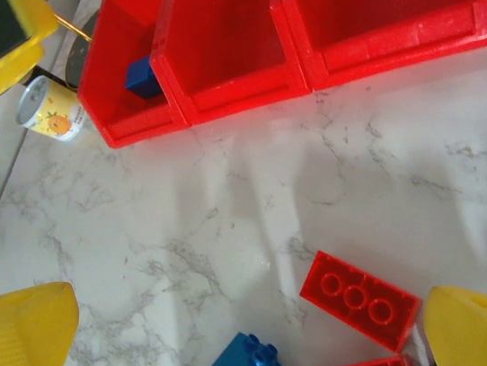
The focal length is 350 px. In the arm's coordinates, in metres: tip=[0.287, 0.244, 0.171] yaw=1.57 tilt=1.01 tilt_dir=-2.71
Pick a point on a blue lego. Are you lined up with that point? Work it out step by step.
Blue lego: at (142, 82)
Spot straight below the gripper: (387, 319)
Offset right in the picture ≈ -0.217 m
Offset up in the picture ≈ 0.244 m
Picture right, in the arm's axes = (cos(yaw), sin(yaw)) = (cos(1.57), sin(1.57)) = (0.001, 1.000)
Picture up, in the arm's axes = (-sin(yaw), cos(yaw)) = (-1.000, 0.001)
Move = offset right * picture right + offset up * picture up = -0.217 * (0.001, 1.000) + 0.244 * (-1.000, 0.001) = (-0.244, -0.217) m
New position = tip + move = (0.287, 0.244) + (-0.244, -0.217) = (0.043, 0.027) m
Distance to move = sqrt((-0.244)^2 + (-0.217)^2) = 0.327 m
Lined up (within 0.02 m)? 0.327 >= 0.02, so no
